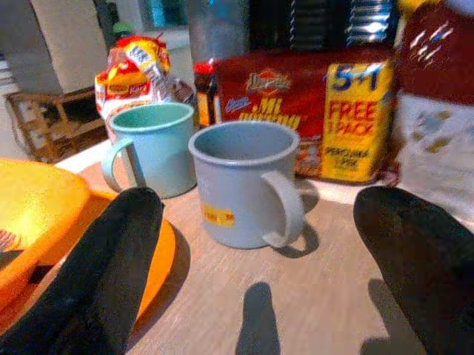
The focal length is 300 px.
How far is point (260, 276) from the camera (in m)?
0.21
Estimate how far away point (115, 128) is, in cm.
27.7
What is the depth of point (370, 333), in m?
0.17
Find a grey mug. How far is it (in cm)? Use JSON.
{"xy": [244, 181], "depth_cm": 20.7}
